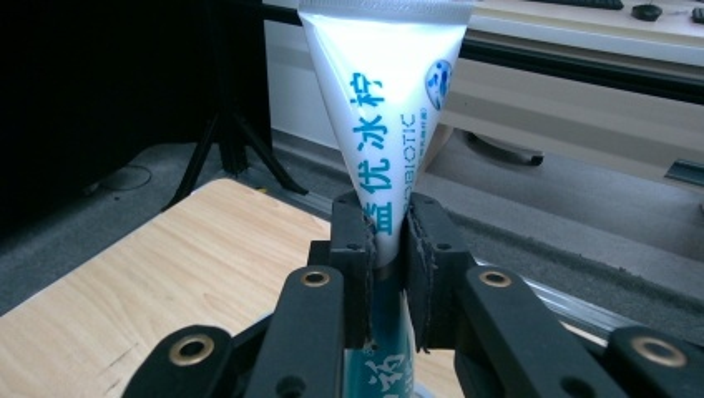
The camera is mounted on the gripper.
Please verify whether the lens is less than 100 centimetres from the spot at (x=545, y=214).
No.
At what distance from the camera does the white tube near (x=387, y=116) appear? Report lengths in cm.
8
Next, the distance between the spot at (x=477, y=329) and the white tube near (x=387, y=116). Report lengths in cm.
5
How far from the camera would you say the spot at (x=557, y=193) is? Report lengths in cm.
162
Which of the spot at (x=477, y=329) and the spot at (x=288, y=151) is at the greater distance from the camera?
spot at (x=288, y=151)
